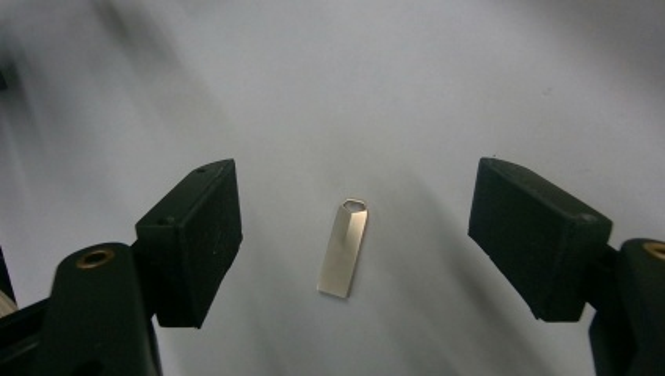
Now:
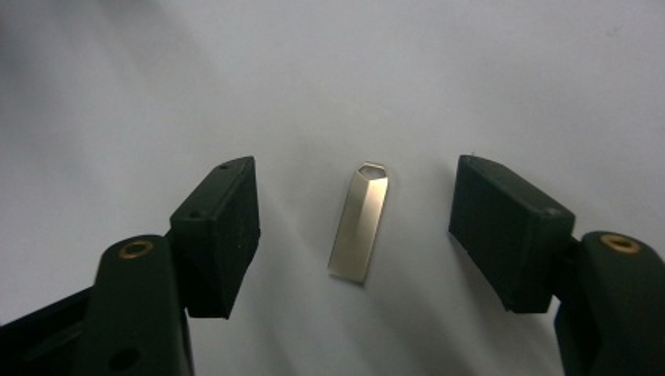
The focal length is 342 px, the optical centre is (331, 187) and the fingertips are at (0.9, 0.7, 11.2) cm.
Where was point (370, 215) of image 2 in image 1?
[352, 241]
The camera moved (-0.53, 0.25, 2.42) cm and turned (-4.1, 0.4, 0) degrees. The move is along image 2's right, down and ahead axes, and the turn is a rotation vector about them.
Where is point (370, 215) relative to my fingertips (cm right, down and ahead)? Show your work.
Match in image 1: (352, 241)
Lens distortion: small
Corrected for the turn = (352, 241) rotated by (4.1, -0.4, 0) degrees = (349, 216)
Shift in x = 349 − 370 = -21 px
Pixels from centre = 349 − 331 = 18 px
Depth = (focal length × move right − pixels from centre × move ahead) ÷ shift = (342 × (-0.53) − 18 × 2.42) ÷ (-21) = (-181.26 − 43.56) ÷ (-21) = -224.82 ÷ (-21) = 10.7 cm
Right of the camera = (x − centre x) × depth ÷ focal length = (370 − 331) × 10.7 ÷ 342 = 1.2 cm
Down from the camera = (y − centre y) × depth ÷ focal length = (215 − 187) × 10.7 ÷ 342 = 0.9 cm
From the fingertips = (right, down, depth) − fingertips = (1.2, 0.9, 10.7) − (0.9, 0.7, 11.2) = (0.3, 0.2, -0.5) cm
If I closed now, would that point be between the fingertips? yes
